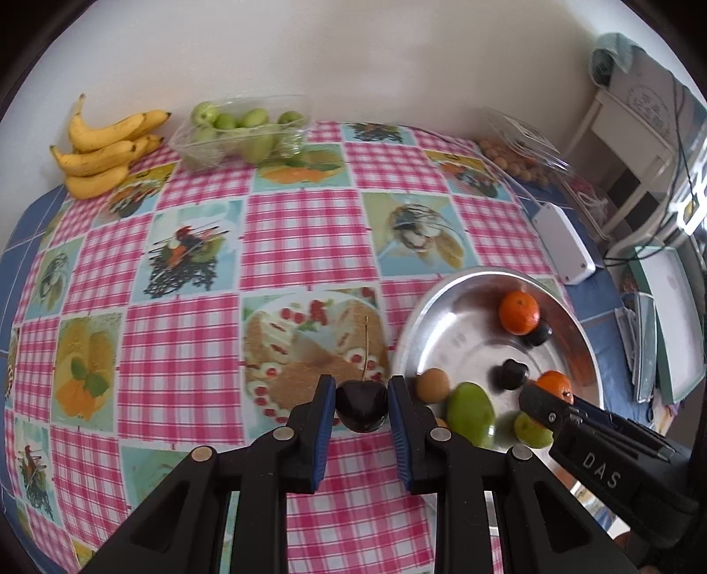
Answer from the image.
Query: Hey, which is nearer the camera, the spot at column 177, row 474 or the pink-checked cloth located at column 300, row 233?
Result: spot at column 177, row 474
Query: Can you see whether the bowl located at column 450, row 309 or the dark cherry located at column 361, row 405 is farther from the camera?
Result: bowl
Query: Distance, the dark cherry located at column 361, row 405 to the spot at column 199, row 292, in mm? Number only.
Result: 179
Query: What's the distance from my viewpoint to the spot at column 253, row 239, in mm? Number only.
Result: 241
